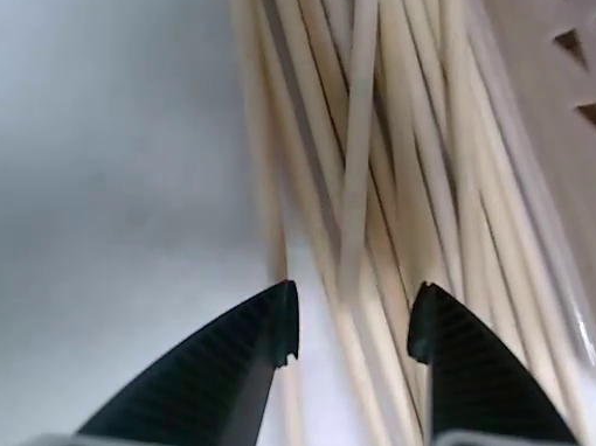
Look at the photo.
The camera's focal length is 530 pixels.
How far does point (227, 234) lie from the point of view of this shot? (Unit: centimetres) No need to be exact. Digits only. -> 14
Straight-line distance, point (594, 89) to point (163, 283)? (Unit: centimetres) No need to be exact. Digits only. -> 11
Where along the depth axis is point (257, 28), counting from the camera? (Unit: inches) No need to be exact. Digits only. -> 5
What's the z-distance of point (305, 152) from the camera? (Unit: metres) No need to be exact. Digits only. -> 0.14
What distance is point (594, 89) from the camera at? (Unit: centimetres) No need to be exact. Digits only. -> 11
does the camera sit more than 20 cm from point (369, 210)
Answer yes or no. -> no
